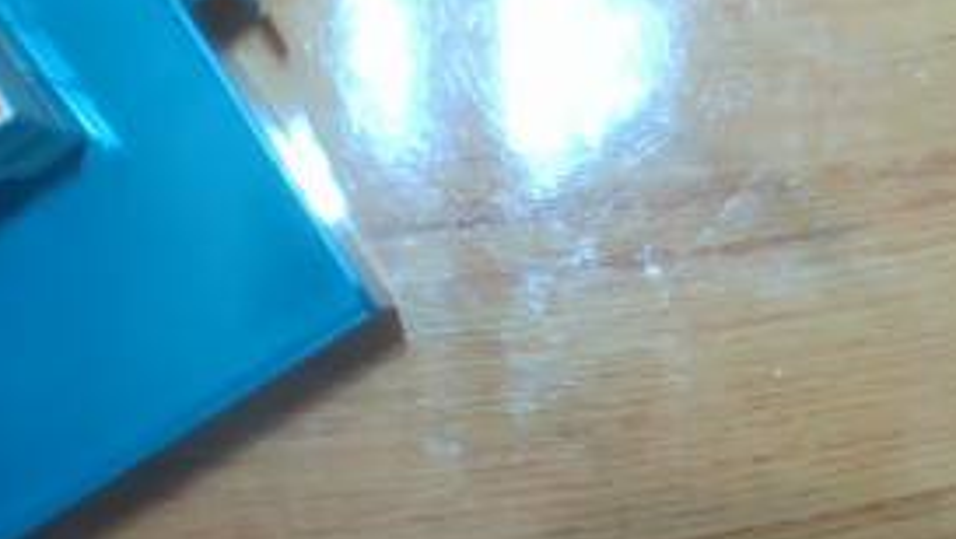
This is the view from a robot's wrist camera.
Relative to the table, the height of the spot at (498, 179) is zero centimetres.
